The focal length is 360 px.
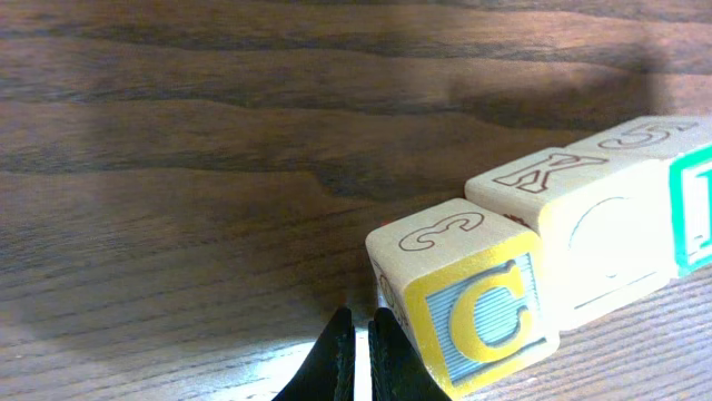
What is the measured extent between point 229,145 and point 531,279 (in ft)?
0.232

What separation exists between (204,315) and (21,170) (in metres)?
0.050

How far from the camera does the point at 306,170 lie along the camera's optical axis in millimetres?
88

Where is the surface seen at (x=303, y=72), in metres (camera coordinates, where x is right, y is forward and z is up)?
(-0.013, 0.083, 0.029)

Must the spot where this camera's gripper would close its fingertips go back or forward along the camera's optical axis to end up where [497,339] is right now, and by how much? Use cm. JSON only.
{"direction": "back", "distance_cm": 2.2}

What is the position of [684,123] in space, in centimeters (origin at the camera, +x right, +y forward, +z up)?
(7.9, 8.7, 1.9)

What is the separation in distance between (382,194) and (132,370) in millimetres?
76

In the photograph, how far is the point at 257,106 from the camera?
82 millimetres

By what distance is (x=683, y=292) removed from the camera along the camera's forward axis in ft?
0.407

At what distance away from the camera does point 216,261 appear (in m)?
0.088

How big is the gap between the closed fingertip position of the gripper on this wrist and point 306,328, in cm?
1.3

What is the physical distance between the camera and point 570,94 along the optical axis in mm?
98

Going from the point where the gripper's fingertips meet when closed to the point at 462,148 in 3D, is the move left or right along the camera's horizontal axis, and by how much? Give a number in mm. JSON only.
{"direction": "right", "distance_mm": 28}

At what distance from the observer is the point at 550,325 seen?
0.244 feet

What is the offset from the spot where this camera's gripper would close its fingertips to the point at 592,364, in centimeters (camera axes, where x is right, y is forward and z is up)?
(8.1, 2.7, -2.2)

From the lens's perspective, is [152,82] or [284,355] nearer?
[152,82]

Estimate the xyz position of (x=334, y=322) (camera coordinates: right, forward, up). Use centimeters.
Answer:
(-0.6, 8.3, -2.8)

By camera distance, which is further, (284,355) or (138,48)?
(284,355)

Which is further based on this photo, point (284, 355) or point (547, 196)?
point (284, 355)

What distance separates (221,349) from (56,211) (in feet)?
0.163

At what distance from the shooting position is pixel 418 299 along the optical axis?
6.9 cm

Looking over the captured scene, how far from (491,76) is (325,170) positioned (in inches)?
1.93

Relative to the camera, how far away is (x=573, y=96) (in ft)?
0.324

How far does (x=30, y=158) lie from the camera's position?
7.5 cm

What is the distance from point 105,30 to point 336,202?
0.061 m
